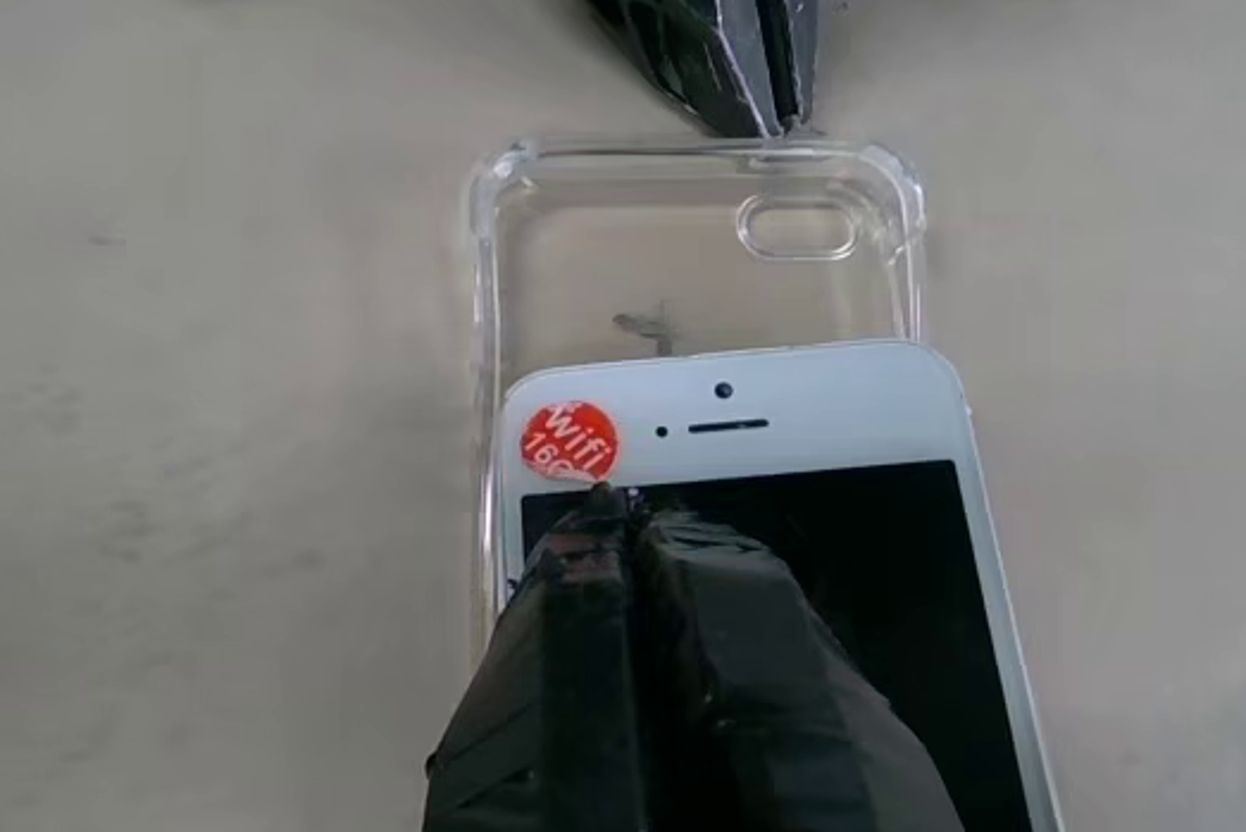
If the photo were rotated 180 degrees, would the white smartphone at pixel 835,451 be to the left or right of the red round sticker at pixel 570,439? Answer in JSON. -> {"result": "left"}
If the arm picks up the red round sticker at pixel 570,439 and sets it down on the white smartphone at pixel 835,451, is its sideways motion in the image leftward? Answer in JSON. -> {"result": "no"}
